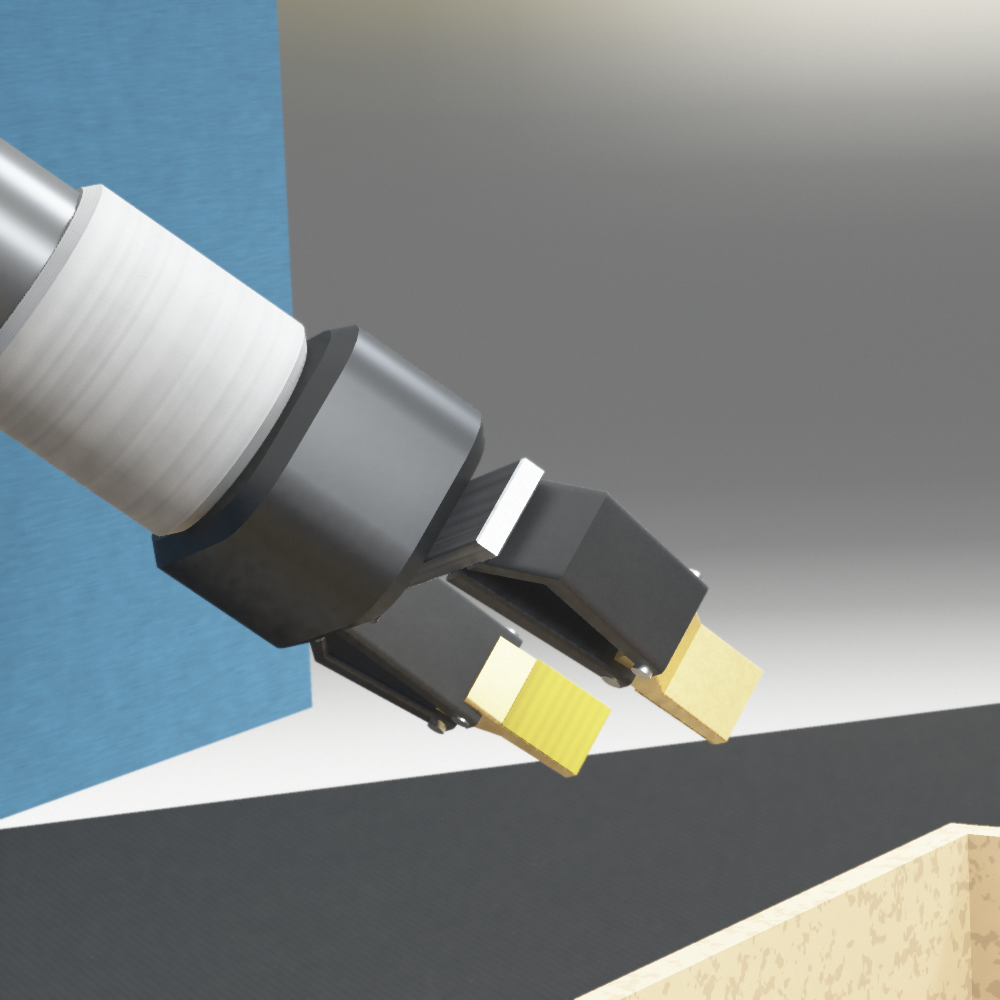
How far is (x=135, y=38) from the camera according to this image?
563.4cm

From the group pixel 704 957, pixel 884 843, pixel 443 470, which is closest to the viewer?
pixel 704 957

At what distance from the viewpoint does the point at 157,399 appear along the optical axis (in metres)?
0.830

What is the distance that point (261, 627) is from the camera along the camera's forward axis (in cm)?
87.6

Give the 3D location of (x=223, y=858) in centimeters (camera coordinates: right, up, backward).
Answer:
(-35.8, -46.5, -510.1)

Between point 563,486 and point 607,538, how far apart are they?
0.016 m

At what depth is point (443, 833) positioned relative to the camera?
5191mm

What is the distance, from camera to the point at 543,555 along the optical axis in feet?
2.675

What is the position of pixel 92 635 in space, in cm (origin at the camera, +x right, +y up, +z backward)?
(-57.7, -19.2, -557.8)

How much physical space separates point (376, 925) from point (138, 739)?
1062 mm

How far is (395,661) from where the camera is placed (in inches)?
35.76

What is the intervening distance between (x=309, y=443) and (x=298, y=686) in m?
5.264

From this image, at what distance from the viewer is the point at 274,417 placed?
84.0cm

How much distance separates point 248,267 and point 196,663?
1.980 feet

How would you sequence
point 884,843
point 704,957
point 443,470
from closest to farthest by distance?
1. point 704,957
2. point 443,470
3. point 884,843

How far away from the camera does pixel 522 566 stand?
81.7cm

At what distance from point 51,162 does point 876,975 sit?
4.702 metres

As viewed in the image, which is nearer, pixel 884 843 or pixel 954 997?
pixel 954 997

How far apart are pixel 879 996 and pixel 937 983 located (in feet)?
0.092

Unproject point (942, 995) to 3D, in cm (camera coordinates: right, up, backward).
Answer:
(9.8, -11.0, -87.2)

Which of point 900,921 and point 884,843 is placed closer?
point 900,921

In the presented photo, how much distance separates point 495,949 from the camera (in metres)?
4.570

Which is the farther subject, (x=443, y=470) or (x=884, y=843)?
(x=884, y=843)
